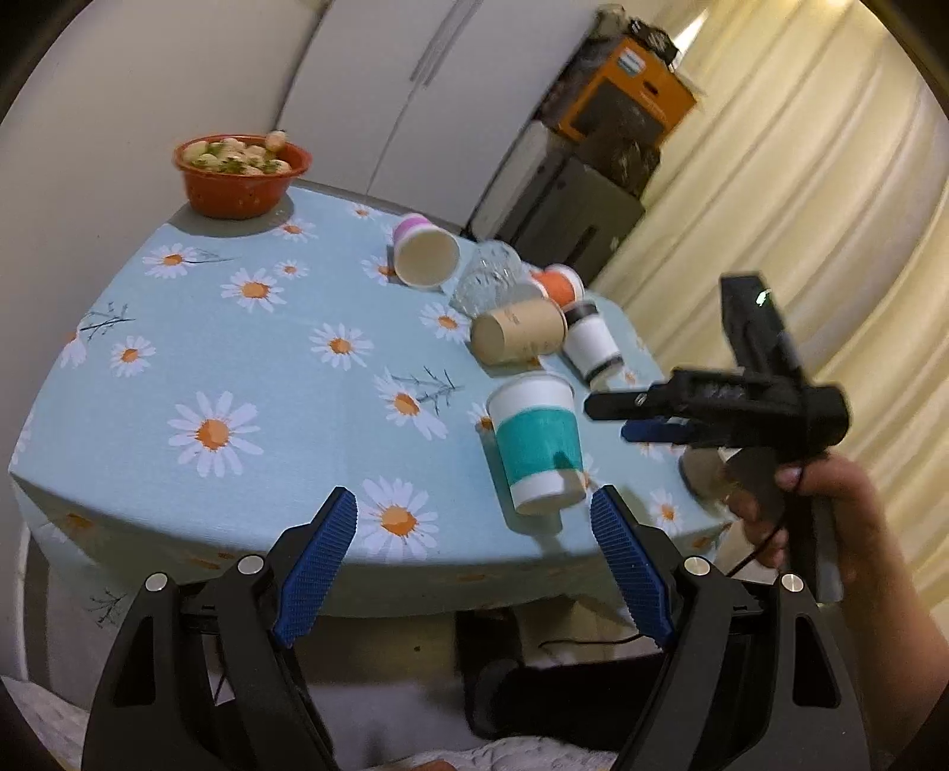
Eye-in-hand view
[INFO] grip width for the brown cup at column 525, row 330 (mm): 58
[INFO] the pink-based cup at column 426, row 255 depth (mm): 385
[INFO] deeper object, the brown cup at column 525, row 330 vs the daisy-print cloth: brown cup
